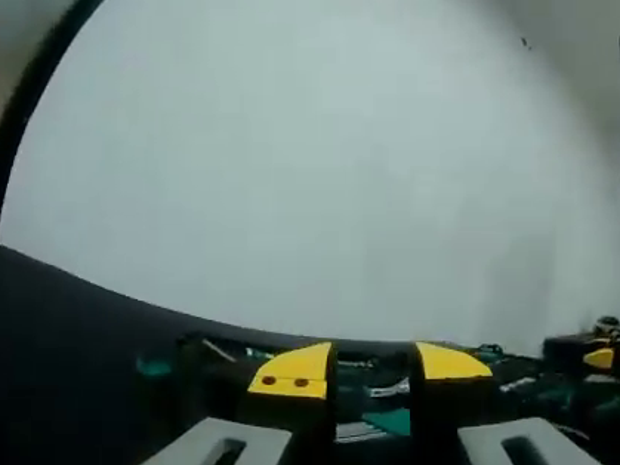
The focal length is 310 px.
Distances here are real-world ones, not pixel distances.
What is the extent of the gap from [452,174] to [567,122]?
3.859 ft

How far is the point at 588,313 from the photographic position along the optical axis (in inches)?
51.25

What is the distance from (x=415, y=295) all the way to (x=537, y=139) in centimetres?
97.6

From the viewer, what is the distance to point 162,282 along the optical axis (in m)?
0.568

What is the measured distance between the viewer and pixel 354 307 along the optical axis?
2.374ft

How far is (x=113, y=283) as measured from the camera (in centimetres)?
52.7

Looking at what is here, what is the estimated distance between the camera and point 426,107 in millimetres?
837

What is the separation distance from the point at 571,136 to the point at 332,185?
1580 mm

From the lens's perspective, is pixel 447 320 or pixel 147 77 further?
pixel 447 320

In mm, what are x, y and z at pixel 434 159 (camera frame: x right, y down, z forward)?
(354, -211, 835)

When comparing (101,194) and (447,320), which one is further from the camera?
(447,320)

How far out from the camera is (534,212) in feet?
3.422

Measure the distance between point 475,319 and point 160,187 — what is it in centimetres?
95.2

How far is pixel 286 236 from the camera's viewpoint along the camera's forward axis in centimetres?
67.0

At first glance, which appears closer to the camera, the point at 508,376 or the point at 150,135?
the point at 508,376

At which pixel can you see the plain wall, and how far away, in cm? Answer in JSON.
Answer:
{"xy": [333, 148], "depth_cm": 71.7}

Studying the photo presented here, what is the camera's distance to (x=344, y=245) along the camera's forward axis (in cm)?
71.9

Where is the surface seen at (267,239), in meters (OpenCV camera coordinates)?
(-0.090, 0.014, 0.654)
